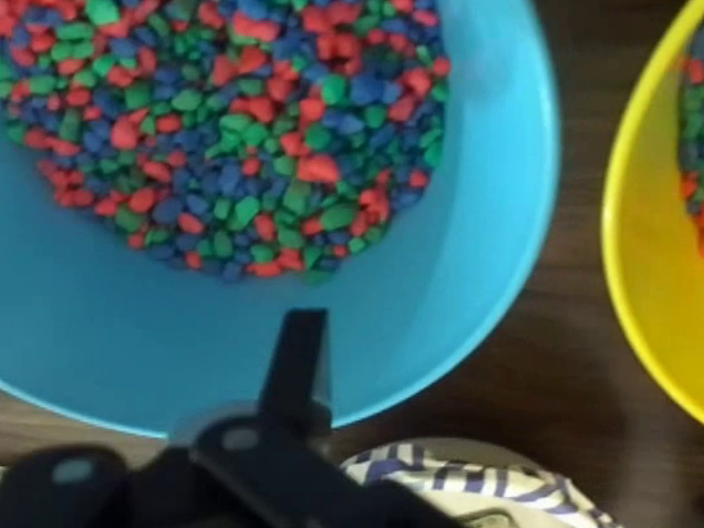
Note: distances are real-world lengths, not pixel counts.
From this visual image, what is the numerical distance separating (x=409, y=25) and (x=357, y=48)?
0.048 ft

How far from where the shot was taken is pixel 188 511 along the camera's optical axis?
0.115 m

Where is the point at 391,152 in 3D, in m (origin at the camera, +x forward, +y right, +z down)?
(0.253, 0.011, -0.030)

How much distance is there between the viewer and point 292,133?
0.248 meters

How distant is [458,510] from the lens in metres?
0.346

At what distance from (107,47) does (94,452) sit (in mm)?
157

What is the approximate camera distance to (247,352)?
26.7cm

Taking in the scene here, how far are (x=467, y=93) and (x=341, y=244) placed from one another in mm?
59

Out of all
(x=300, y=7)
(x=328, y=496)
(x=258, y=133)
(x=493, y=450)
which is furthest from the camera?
(x=493, y=450)

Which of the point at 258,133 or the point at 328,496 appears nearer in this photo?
the point at 328,496

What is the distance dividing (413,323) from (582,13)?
0.302ft

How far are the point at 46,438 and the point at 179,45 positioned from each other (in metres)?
0.186

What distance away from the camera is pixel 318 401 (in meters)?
0.140

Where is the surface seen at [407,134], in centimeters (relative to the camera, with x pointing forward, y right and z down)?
(24.8, 1.5, -3.4)

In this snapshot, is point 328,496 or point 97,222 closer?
point 328,496

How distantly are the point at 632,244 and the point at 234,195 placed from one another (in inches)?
4.37

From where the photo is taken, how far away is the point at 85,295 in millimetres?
268

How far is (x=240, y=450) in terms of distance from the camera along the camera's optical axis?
116mm

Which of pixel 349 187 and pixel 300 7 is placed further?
pixel 349 187

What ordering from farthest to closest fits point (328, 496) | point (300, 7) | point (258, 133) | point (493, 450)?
point (493, 450) > point (258, 133) > point (300, 7) > point (328, 496)

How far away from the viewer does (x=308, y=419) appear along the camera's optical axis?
13.0cm

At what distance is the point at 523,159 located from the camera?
0.665 ft

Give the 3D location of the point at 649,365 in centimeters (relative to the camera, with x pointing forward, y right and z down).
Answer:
(22.4, 7.2, 2.4)
